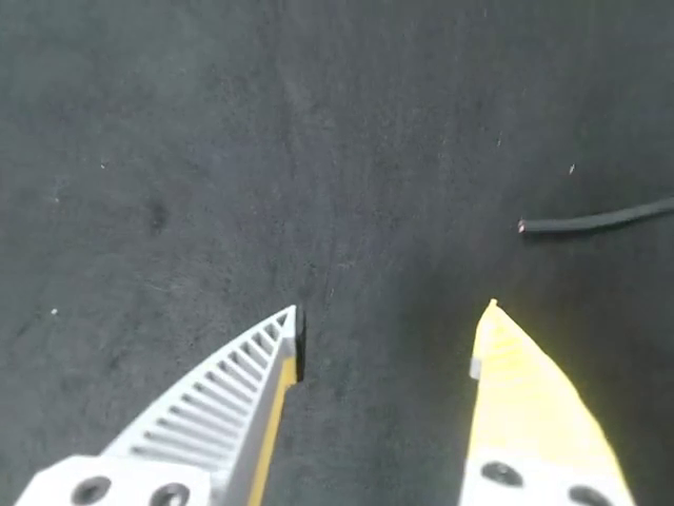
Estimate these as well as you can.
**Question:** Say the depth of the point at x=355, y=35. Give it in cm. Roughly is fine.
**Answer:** 21 cm, roughly.

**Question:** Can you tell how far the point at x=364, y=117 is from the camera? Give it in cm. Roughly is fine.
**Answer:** Roughly 21 cm from the viewpoint.

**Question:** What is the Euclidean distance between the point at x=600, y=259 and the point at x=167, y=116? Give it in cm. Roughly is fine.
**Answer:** About 19 cm.

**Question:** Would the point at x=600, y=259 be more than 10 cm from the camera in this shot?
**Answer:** yep

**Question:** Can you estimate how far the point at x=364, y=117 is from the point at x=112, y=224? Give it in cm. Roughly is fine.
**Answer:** Estimated: 12 cm.

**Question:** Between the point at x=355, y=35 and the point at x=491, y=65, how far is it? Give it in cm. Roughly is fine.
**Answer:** Roughly 6 cm in a straight line.

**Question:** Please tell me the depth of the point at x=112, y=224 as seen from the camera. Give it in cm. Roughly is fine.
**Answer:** I'd estimate 20 cm.

